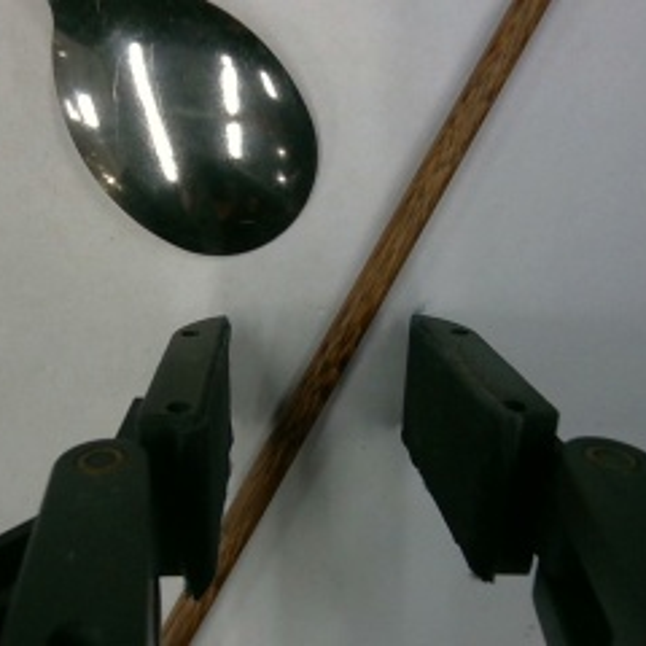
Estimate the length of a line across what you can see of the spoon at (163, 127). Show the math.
Real size ≈ 4.5 cm
Endpoints: (68, 127), (313, 127)
Size in the image = 313 - 68 = 245 px
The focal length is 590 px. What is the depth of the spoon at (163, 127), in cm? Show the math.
Distance = focal length × real size / size in the image = 590 × 4.5 / 245 = 10.8 cm
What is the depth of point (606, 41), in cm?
9.8
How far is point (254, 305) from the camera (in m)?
0.111
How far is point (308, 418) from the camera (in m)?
0.113
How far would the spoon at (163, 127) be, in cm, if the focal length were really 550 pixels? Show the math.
Distance = focal length × real size / size in the image = 550 × 4.5 / 245 = 10.1 cm
